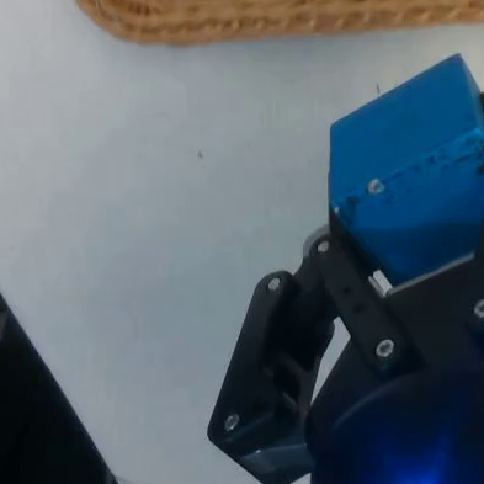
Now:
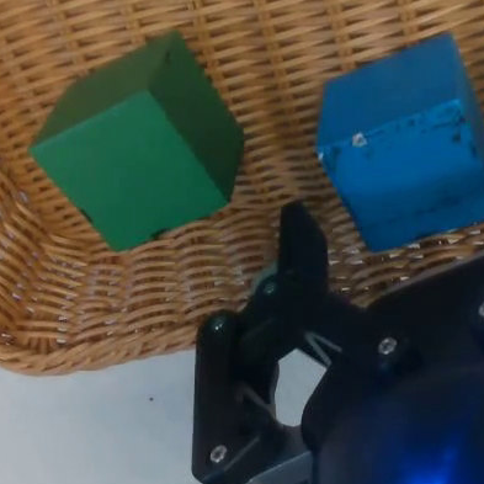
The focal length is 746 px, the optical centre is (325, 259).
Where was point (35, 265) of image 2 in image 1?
out of view
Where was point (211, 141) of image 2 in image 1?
out of view
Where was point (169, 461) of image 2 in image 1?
[196, 229]
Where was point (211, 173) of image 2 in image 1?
out of view
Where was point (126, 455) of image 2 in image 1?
[156, 215]
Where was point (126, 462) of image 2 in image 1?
[154, 224]
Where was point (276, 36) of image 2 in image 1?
out of view
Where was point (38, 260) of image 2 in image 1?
out of view
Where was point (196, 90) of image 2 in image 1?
out of view
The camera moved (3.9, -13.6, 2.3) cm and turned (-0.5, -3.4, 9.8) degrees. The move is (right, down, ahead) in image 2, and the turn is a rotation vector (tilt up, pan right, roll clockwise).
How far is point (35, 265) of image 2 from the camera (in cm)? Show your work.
Match in image 1: out of view, so can't triangulate
Depth ≈ 33.1 cm
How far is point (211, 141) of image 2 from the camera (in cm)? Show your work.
Match in image 1: out of view, so can't triangulate
Depth ≈ 26.9 cm
